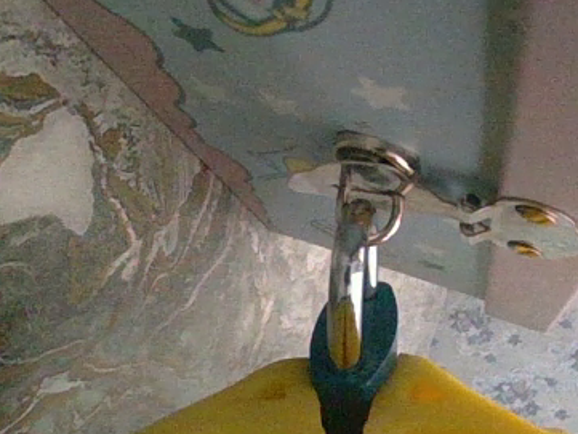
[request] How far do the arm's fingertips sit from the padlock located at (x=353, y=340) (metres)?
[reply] 0.017 meters
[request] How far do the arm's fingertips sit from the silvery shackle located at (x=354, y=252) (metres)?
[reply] 0.026 meters
